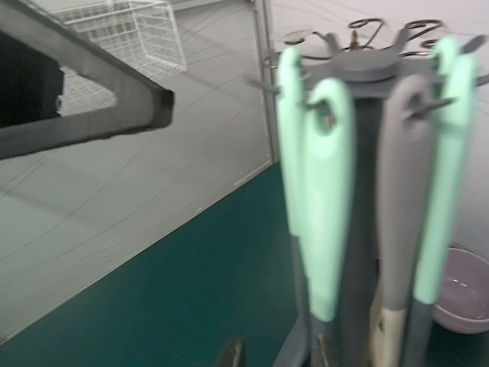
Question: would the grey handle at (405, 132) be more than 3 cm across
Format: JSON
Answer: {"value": false}

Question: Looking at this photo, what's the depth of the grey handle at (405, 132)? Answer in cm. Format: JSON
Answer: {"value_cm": 10.1}

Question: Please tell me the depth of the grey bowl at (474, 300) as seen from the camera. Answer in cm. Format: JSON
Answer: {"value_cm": 47.0}

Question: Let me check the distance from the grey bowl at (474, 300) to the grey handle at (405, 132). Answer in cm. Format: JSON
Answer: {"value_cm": 48.7}

